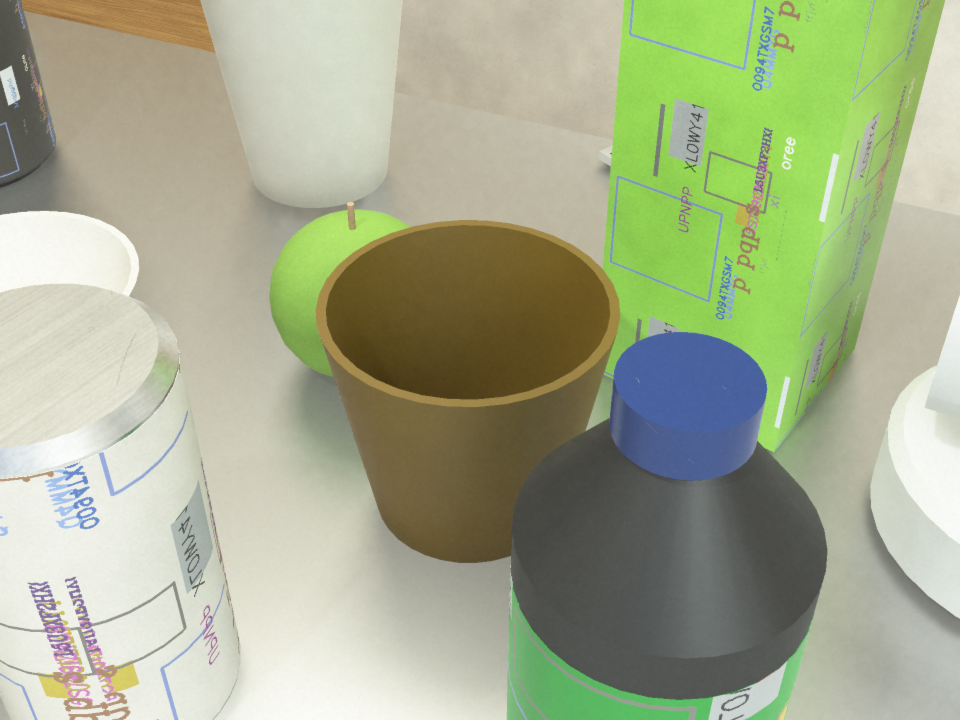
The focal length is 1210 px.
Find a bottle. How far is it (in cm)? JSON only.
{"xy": [664, 552], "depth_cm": 24.0}
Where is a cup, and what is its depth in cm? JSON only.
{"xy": [464, 344], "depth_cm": 41.5}
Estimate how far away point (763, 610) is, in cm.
24.4
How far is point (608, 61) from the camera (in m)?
0.965
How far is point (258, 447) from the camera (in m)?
0.428
